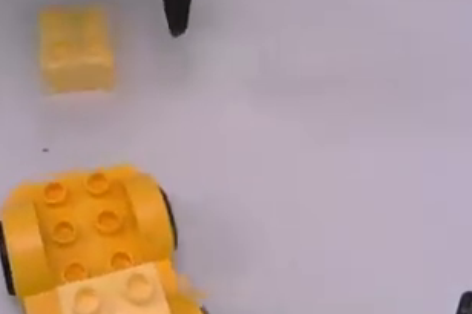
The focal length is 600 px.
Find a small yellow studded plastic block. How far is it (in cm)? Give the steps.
Position in the image: (77, 48)
Endpoints: (77, 6), (77, 91)
Size in the image = 91 − 6 = 85 px
Real size ≈ 4.0 cm
Depth = focal length × real size / size in the image = 600 × 4.0 / 85 = 28.2 cm
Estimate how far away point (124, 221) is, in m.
0.214
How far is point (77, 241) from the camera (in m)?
0.209
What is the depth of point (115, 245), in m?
0.209
